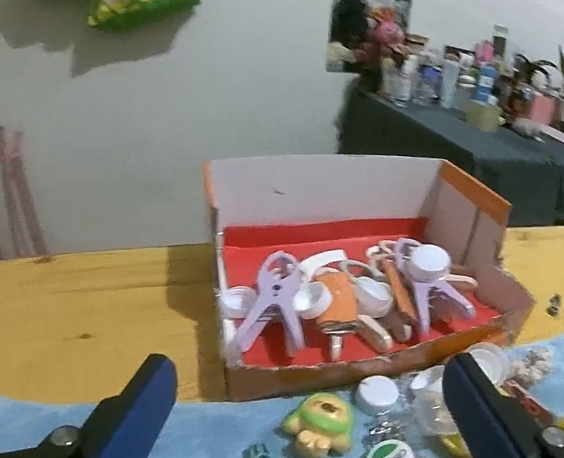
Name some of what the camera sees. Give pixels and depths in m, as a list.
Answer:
- wooden counter (70, 320): 0.329 m

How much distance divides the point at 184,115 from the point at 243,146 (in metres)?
0.228

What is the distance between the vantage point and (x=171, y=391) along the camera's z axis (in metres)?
0.103

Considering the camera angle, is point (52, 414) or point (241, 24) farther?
point (241, 24)

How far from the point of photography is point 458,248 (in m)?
0.408

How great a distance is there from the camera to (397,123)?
98.1 cm

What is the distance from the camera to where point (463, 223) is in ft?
1.304

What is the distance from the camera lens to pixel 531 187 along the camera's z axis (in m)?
0.750

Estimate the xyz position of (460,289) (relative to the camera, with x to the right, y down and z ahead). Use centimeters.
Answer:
(17.5, 5.8, 34.6)

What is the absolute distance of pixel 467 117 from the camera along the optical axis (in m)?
0.951

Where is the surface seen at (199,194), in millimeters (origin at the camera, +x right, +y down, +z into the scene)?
(-287, -123, 1322)

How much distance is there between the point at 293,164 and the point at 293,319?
178mm

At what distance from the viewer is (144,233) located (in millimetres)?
1336

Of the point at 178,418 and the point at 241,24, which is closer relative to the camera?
the point at 178,418

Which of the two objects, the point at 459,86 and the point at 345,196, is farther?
the point at 459,86

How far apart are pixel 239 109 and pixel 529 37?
4.119 ft

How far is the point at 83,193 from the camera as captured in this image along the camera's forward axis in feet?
3.948

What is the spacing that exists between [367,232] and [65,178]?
1.116 m
